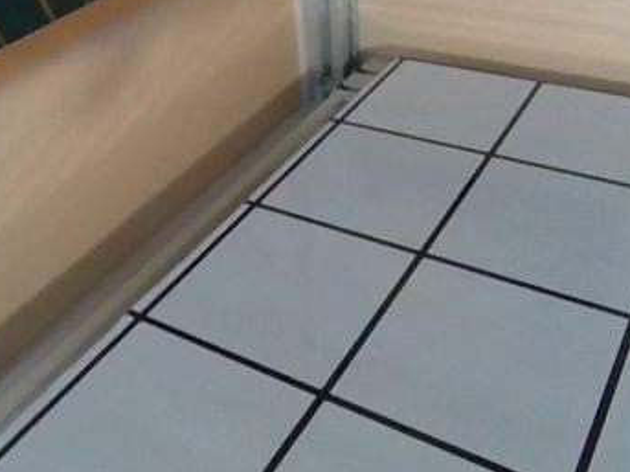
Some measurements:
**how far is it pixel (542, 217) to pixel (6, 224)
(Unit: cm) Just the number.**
27.5

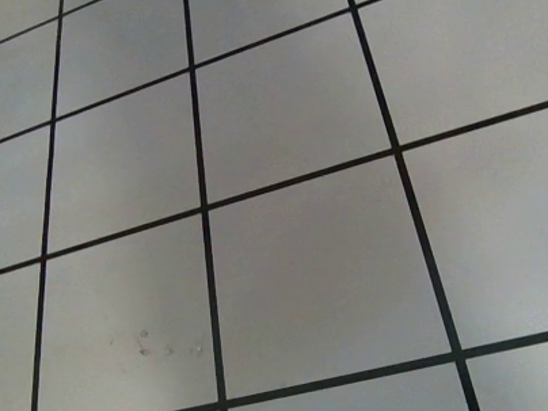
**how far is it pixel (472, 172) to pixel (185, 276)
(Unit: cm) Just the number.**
14.2

